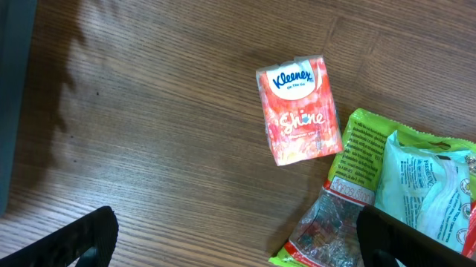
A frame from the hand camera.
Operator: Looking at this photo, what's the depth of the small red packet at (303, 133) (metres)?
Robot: 0.180 metres
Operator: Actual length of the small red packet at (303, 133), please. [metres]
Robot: 0.074 metres
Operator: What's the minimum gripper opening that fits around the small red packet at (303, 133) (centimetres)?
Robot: 5.0 centimetres
